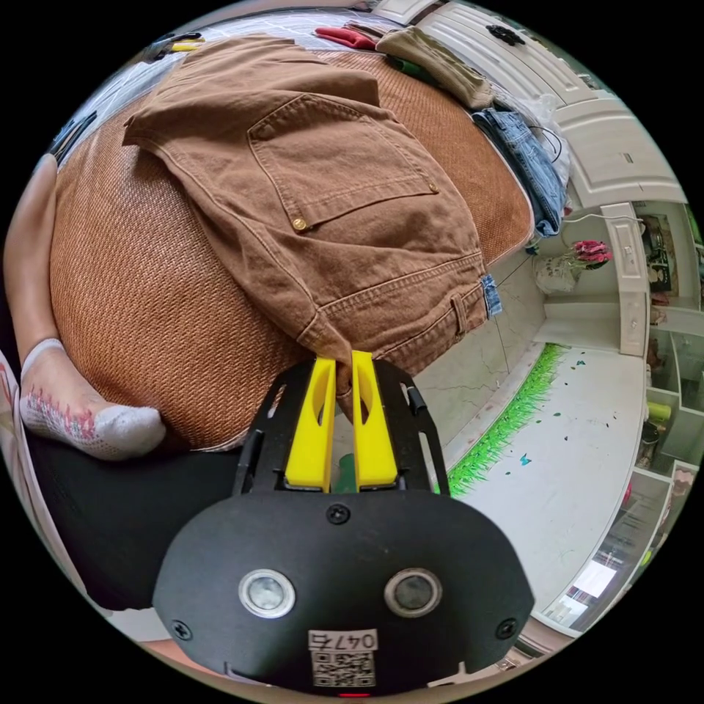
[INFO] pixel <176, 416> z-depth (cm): 19.0
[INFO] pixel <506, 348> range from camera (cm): 134.9
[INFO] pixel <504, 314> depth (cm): 129.9
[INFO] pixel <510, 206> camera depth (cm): 36.2
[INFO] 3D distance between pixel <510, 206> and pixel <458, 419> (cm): 126.2
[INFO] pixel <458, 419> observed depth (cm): 127.2
